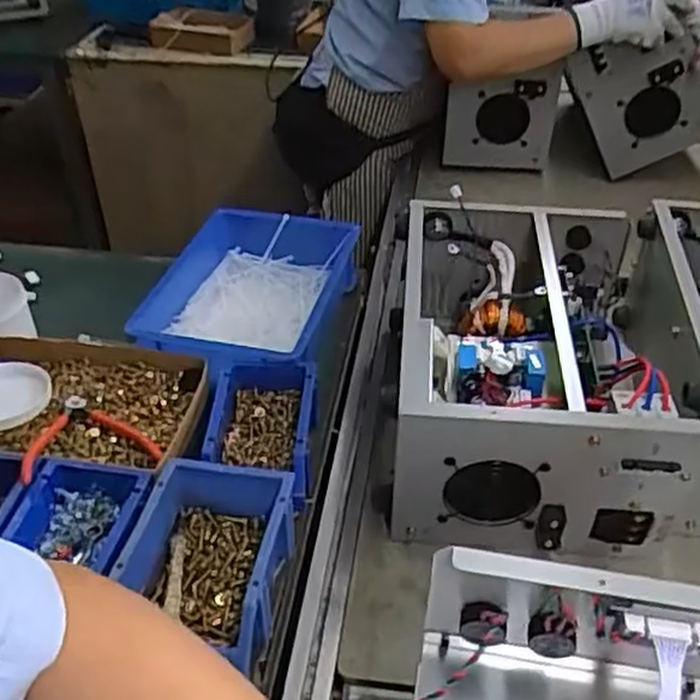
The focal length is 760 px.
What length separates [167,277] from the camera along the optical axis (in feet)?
3.333

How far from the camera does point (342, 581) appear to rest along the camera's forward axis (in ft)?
2.452

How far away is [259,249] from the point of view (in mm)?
1058

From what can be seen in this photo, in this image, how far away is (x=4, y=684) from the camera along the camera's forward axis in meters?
0.299

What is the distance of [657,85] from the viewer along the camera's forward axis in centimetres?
117.4

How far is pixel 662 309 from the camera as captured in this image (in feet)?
3.214

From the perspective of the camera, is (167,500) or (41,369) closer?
(167,500)

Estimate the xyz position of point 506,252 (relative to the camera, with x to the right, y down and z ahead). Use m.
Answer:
(0.183, -0.114, 0.892)

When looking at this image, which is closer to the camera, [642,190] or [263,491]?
[263,491]

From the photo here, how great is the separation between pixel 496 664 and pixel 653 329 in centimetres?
62.2

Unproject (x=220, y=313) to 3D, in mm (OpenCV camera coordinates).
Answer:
(-163, -45, 966)

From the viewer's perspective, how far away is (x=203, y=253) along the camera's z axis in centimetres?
106.9

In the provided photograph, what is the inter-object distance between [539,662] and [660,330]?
23.94 inches

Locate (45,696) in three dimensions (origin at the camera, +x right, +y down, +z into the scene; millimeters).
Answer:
(-122, 139, 309)

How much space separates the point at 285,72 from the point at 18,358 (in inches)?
39.73

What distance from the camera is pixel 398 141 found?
134.1cm

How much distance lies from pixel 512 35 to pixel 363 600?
80.3 cm

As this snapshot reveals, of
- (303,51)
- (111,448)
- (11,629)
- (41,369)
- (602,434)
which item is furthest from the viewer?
(303,51)

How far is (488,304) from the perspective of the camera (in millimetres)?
815

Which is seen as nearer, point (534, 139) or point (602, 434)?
point (602, 434)

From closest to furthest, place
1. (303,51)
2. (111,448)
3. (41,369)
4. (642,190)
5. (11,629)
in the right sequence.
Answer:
(11,629) < (111,448) < (41,369) < (642,190) < (303,51)

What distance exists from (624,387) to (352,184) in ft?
2.620

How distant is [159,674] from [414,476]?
41.7 centimetres
